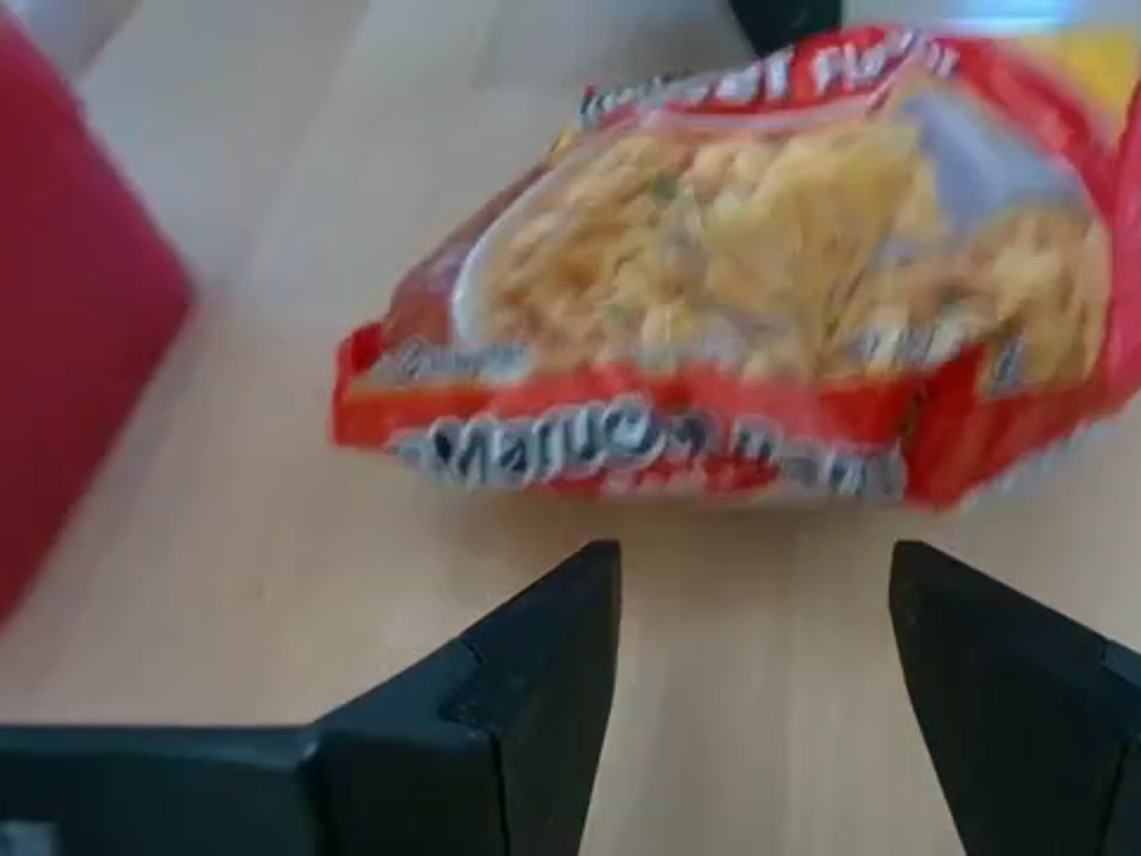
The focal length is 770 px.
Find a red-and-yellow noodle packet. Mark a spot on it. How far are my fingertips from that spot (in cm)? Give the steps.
Where the fingertips would meet: at (753, 571), depth ~ 11.0 cm
Red-and-yellow noodle packet: at (821, 284), depth ~ 11.3 cm
Ahead = object depth - fingertip depth = 11.3 - 11.0 = 0.3 cm
Right of the fingertips ~ 1.0 cm
Down from the fingertips ~ -4.1 cm
Total distance = sqrt(ahead**2 + right**2 + down**2) = sqrt(0.3**2 + 1.0**2 + (-4.1)**2) = 4.2 cm
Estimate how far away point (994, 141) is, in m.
0.116
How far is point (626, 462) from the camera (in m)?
0.116
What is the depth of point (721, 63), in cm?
22.1
